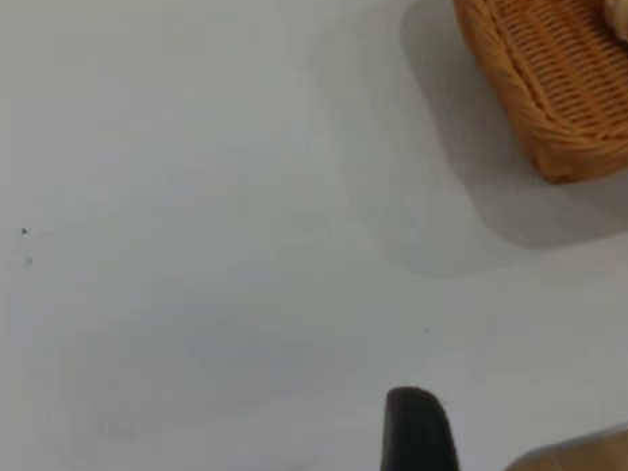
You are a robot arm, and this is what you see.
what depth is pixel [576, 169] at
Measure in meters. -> 0.446 meters.
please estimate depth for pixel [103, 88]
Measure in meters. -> Roughly 0.528 meters.
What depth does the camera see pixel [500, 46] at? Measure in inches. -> About 16.7 inches from the camera.
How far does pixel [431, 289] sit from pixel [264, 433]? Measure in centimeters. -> My estimate is 12.1 centimeters.
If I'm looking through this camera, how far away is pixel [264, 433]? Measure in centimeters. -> 41.8 centimeters.
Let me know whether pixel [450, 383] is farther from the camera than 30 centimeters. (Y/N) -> Y
